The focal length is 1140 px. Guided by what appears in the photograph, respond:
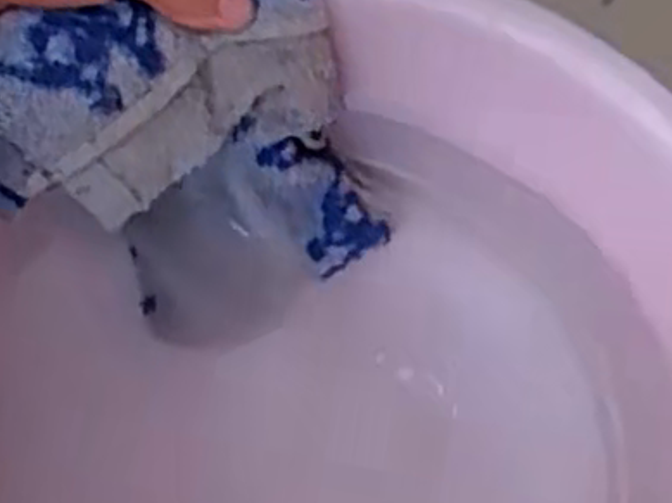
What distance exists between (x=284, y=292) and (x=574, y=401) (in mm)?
129

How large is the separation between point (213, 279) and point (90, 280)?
0.07 m

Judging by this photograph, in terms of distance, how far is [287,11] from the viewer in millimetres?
423

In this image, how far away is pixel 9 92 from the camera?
0.39m

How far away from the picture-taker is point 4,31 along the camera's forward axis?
0.39 m

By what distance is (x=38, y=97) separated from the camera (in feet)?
1.29

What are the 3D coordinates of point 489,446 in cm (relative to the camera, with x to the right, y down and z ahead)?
(6.6, 8.4, 51.3)

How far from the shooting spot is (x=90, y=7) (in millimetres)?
396

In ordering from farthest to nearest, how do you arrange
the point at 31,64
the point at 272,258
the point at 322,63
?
1. the point at 272,258
2. the point at 322,63
3. the point at 31,64

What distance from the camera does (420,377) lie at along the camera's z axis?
52.5cm

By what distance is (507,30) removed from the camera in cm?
45.8

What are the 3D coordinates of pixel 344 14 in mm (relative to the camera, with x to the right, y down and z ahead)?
(3, -98, 471)

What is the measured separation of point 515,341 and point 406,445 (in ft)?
0.22

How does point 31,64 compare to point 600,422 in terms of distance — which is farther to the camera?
point 600,422

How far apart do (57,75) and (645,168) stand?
0.743 feet

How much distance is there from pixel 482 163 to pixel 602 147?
54mm

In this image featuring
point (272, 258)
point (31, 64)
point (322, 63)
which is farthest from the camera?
point (272, 258)

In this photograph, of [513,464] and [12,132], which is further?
[513,464]

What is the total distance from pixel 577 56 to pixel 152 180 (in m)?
0.17

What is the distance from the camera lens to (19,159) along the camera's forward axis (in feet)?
1.33

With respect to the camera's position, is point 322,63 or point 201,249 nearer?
point 322,63

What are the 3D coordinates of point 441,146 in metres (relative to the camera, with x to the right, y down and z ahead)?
(0.045, -0.046, 0.505)

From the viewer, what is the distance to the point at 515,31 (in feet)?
1.50
